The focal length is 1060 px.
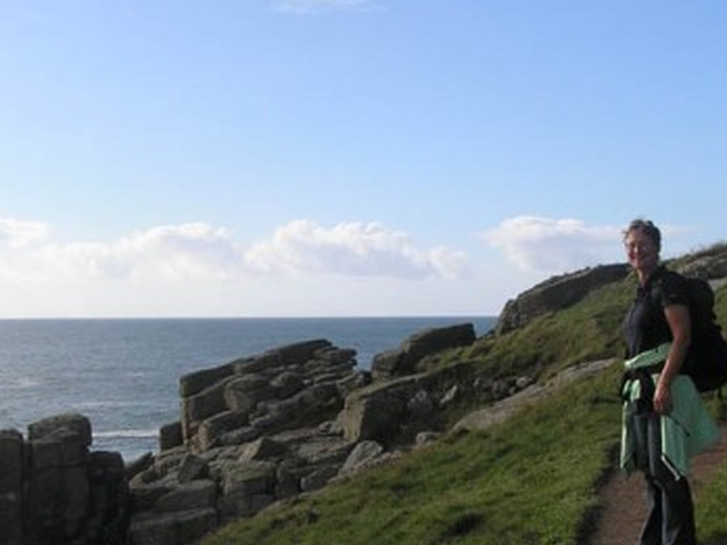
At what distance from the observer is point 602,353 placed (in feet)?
101

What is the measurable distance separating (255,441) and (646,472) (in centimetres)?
2533

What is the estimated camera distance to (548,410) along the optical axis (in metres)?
22.9

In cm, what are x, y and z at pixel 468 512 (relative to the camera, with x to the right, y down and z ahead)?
(146, 333, 1455)

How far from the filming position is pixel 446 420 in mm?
31121

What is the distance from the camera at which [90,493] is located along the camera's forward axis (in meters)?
29.9

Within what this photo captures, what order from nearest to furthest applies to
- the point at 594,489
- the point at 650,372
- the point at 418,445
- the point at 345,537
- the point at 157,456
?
the point at 650,372
the point at 594,489
the point at 345,537
the point at 418,445
the point at 157,456

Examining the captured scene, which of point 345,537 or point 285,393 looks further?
point 285,393

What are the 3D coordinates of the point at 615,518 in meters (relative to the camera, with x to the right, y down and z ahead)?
(3.08, 3.02, 12.77)

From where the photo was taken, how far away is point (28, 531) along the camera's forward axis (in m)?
28.6

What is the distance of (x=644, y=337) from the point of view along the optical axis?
10135 millimetres

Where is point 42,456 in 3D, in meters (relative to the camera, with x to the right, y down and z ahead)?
(-8.71, 5.03, 29.46)

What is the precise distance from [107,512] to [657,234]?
23661 mm

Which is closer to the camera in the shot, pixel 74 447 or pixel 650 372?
pixel 650 372

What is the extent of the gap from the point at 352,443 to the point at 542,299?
605 inches

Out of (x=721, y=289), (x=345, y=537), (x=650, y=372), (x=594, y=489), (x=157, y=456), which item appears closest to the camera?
(x=650, y=372)

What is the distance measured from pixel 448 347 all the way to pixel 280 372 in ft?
24.2

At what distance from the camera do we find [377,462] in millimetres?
26930

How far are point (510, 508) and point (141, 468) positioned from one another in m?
27.0

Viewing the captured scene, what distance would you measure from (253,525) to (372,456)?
7896 mm

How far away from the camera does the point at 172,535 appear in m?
28.4

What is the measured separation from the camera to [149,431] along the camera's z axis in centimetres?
6913

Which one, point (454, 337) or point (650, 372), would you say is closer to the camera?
point (650, 372)
